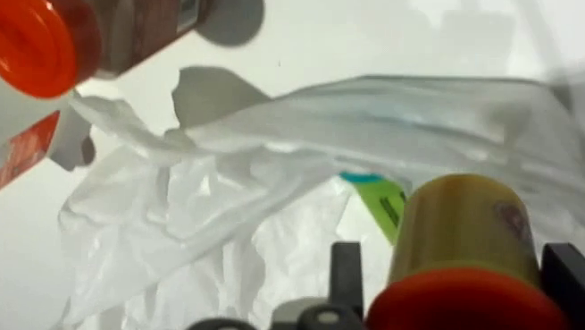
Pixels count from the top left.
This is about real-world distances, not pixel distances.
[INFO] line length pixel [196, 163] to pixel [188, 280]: 124mm
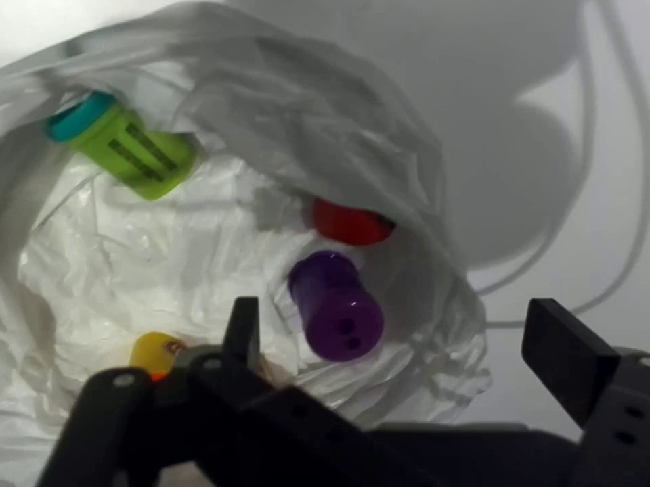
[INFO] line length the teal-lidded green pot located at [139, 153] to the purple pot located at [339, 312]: 131mm
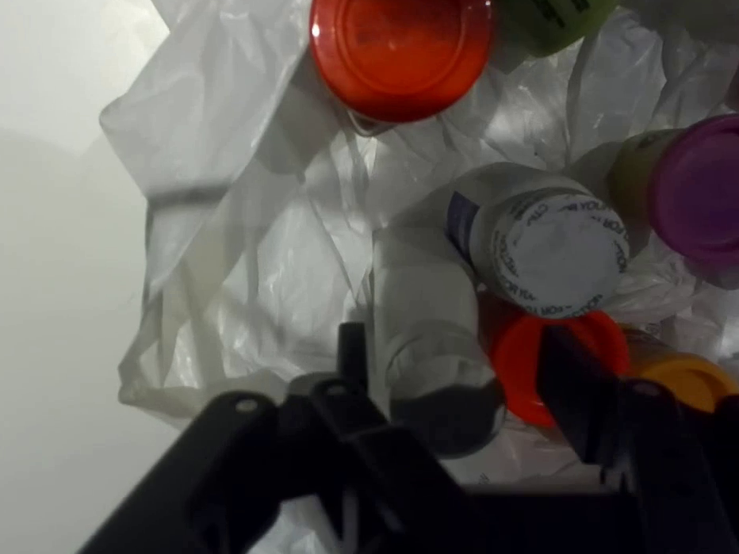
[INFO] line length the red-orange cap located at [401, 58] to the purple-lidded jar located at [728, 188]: 139mm
